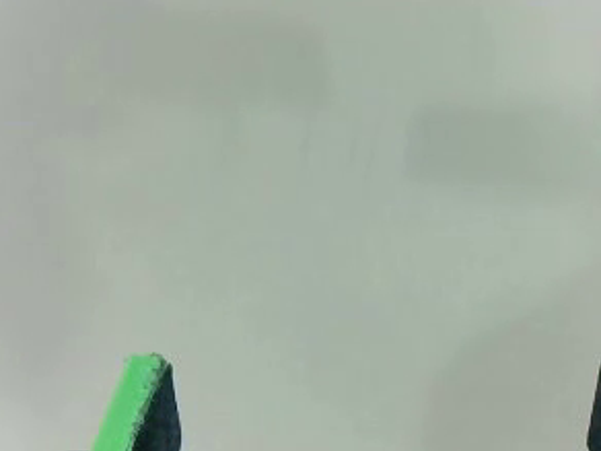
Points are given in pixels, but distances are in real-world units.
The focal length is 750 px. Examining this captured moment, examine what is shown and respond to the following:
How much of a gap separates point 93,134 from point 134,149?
0.022m

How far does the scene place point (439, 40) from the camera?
0.983ft

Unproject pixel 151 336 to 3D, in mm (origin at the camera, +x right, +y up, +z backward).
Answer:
(-66, -49, -324)

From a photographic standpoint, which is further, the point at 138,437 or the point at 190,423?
the point at 190,423

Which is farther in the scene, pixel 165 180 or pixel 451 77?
pixel 165 180

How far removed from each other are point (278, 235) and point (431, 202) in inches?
2.56

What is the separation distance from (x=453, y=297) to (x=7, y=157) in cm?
21.3

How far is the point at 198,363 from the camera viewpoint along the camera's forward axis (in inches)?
12.62

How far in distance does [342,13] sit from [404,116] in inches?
2.03

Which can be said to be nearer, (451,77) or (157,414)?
(157,414)

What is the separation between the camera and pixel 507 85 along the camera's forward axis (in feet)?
0.970

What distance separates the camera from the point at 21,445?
337 mm

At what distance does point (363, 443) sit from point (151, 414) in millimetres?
209

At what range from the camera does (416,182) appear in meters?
0.303

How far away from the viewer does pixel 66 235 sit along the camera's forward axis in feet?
1.080

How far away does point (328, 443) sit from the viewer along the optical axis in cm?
31.2

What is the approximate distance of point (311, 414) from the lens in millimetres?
313

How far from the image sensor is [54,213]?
0.330m

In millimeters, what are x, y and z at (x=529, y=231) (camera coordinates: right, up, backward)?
(94, -3, -296)

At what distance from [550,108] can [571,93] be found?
0.011 m

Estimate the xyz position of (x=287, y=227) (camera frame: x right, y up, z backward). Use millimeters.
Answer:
(-6, -1, -312)

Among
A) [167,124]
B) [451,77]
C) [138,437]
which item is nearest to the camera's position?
[138,437]

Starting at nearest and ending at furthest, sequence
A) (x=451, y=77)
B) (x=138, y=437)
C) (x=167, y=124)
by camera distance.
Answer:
(x=138, y=437) < (x=451, y=77) < (x=167, y=124)
